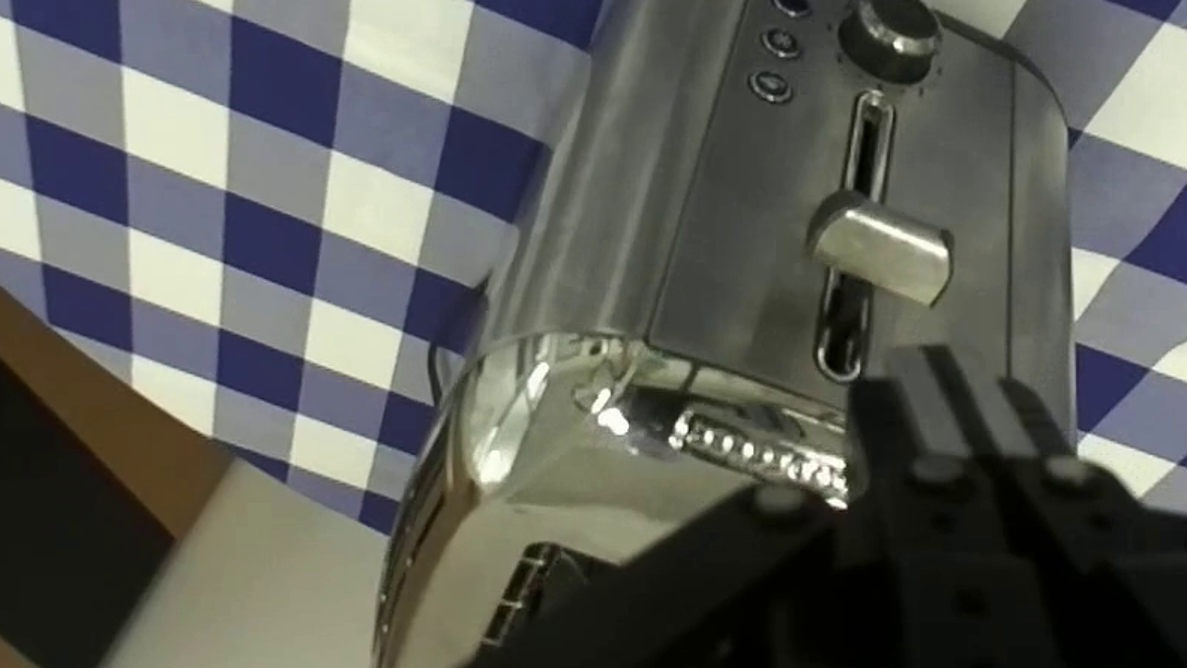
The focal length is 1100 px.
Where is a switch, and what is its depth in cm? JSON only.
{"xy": [880, 249], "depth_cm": 24.0}
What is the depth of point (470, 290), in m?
0.454
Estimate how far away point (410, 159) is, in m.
0.412
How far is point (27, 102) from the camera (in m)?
0.424
